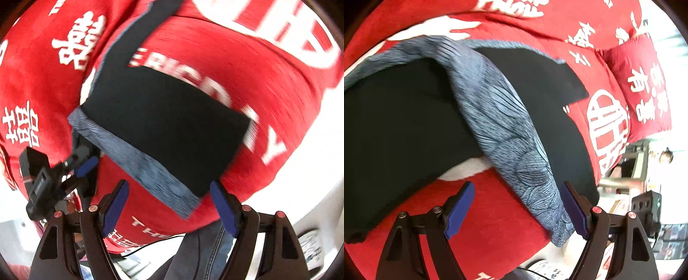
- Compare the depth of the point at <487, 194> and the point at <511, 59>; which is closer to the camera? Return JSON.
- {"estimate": "point at <487, 194>"}
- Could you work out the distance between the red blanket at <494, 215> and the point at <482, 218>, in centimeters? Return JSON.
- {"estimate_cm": 1.4}
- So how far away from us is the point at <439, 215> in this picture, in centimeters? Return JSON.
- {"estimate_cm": 6.4}
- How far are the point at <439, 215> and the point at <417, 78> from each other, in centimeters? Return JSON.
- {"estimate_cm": 15.0}
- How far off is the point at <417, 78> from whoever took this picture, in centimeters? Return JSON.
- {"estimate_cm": 10.9}
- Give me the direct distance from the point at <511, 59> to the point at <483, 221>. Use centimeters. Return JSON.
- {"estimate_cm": 22.4}
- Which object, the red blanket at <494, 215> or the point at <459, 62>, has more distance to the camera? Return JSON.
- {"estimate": "red blanket at <494, 215>"}
